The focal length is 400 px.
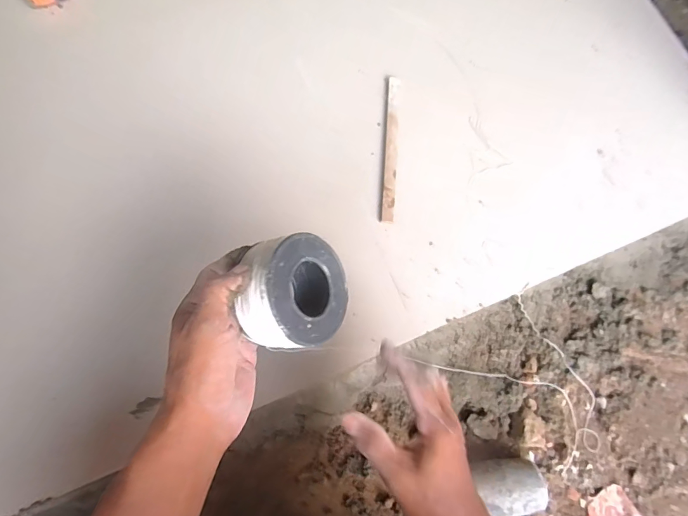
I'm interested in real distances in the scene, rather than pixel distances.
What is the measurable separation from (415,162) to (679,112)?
41.6 cm

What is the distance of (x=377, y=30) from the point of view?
2.049 feet

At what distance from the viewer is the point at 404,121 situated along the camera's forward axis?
1.916ft

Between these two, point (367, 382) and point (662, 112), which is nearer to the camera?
point (367, 382)

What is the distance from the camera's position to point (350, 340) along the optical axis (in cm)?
51.7

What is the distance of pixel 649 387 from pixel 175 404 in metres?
0.603

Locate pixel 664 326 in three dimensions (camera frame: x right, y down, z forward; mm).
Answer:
(452, 96, 570)

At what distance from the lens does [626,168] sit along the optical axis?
0.594 m

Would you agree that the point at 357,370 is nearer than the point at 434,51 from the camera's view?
Yes

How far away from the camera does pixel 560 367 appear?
550mm

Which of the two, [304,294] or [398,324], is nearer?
[304,294]

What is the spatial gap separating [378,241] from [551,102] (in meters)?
0.348

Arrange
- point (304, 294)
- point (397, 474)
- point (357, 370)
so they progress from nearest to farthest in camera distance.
point (397, 474) < point (304, 294) < point (357, 370)

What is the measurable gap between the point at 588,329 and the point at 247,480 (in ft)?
1.651

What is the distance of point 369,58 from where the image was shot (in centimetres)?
61.2

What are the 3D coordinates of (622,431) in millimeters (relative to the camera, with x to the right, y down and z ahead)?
(366, 228, 532)

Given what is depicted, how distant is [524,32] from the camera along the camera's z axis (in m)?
0.639

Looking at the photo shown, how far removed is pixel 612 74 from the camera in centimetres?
63.0

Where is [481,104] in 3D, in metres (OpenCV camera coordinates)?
(0.205, -0.228, 0.602)

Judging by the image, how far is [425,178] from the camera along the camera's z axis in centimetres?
56.8

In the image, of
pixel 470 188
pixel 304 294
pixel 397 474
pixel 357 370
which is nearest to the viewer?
pixel 397 474

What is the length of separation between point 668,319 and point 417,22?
575mm

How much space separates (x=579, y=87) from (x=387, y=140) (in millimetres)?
320
